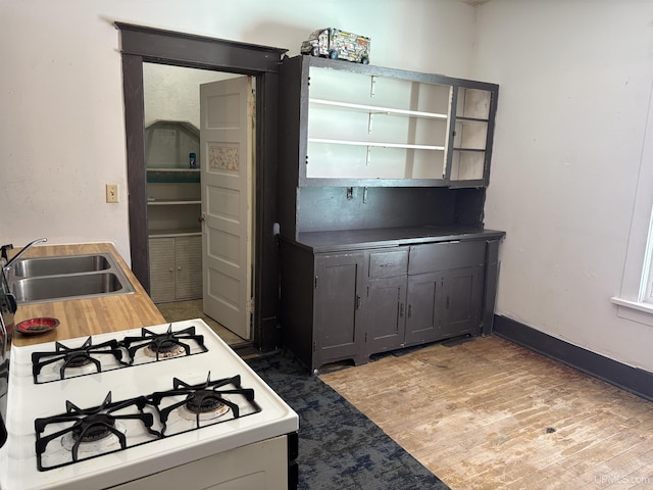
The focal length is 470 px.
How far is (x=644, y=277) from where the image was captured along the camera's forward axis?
3.01 m

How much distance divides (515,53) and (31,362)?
12.4 feet

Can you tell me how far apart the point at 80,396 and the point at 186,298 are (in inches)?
142

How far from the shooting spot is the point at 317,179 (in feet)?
10.5

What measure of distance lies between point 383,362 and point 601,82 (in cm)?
242

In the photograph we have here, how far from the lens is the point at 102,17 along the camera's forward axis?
2.68 metres

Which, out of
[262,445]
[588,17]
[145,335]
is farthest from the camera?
[588,17]

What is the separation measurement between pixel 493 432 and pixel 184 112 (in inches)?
152

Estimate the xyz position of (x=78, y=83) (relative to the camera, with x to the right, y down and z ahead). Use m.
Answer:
(-1.41, -0.92, 2.69)

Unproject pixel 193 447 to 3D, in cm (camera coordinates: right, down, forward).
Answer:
(-27, 41, 97)

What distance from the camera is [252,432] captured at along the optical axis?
3.39 ft

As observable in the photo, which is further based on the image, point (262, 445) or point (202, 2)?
point (202, 2)

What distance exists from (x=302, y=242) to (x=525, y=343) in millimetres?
2013

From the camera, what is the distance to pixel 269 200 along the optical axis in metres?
3.38

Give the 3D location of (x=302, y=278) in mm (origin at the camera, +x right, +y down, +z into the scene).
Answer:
(-162, 224, 3215)

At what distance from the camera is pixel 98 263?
255 centimetres

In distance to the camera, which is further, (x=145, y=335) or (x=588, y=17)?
(x=588, y=17)

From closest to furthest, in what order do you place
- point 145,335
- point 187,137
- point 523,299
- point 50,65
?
point 145,335, point 50,65, point 523,299, point 187,137

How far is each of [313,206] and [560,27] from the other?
2182 millimetres

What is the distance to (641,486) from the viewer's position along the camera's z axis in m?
2.19

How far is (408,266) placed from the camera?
345 centimetres

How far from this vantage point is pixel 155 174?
4629 mm

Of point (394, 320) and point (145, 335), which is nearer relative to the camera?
point (145, 335)
